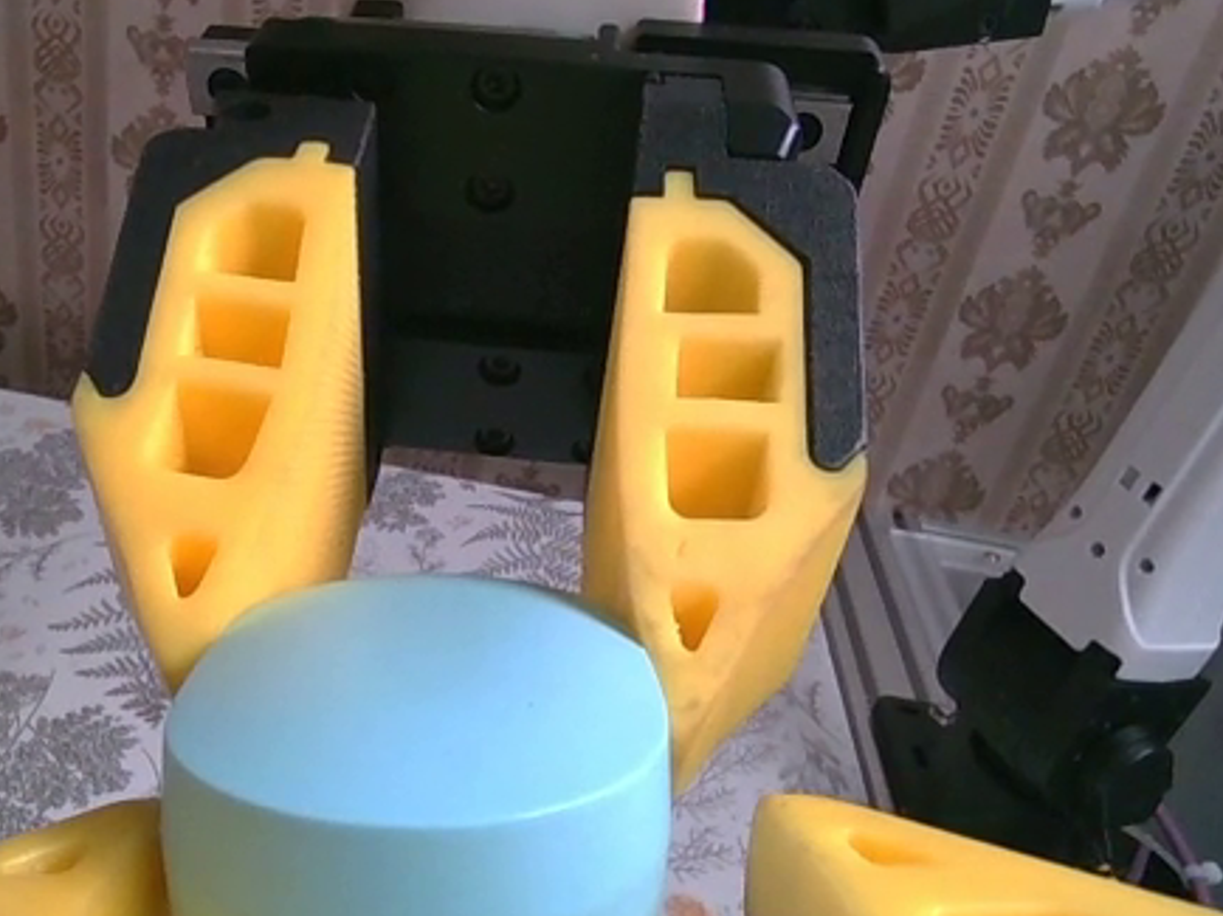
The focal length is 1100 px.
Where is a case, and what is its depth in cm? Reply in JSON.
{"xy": [415, 872], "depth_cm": 6.8}
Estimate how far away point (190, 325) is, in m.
0.118
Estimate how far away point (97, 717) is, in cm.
51.3
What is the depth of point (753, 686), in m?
0.106
